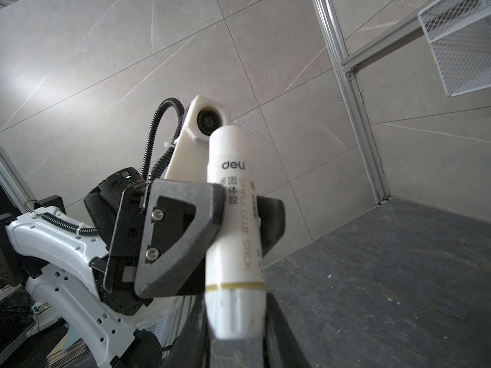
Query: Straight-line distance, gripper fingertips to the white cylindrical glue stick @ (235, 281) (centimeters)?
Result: 2.4 cm
